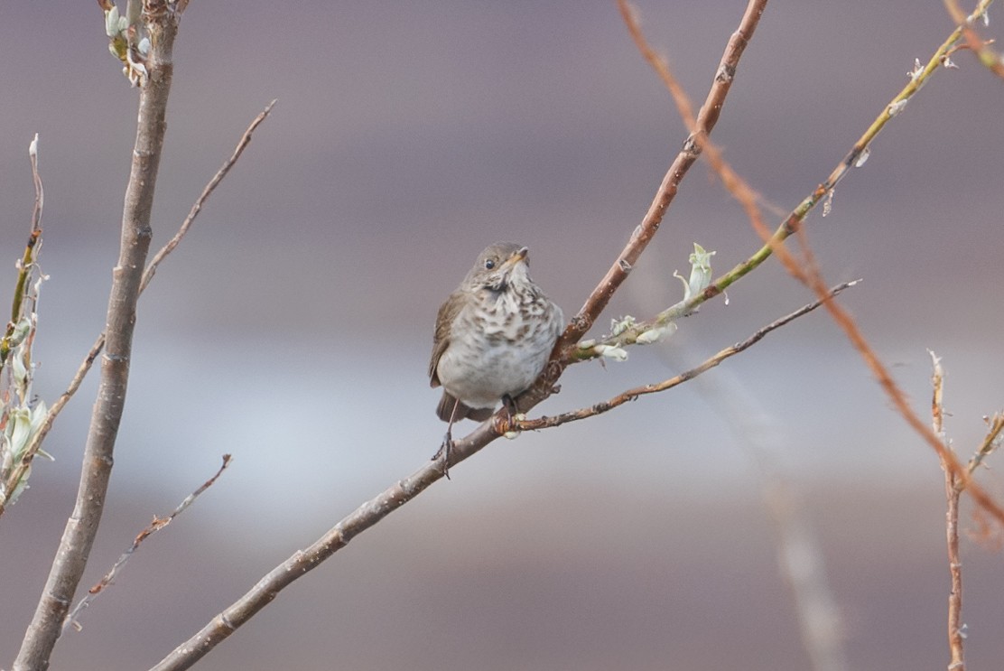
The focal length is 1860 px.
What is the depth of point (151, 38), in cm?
66.4
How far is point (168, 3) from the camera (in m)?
0.660
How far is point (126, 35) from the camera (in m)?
0.670
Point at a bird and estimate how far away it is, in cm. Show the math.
Position in the image: (491, 337)
Opposite edges: (445, 461), (525, 248)
Size in pixels = sqrt((525 - 445)^2 + (461 - 248)^2) = 228 px
True size: about 13.0 cm
Depth = focal length * true size / size in pixels = 1860 * 13.0 / 228 = 106.1 cm
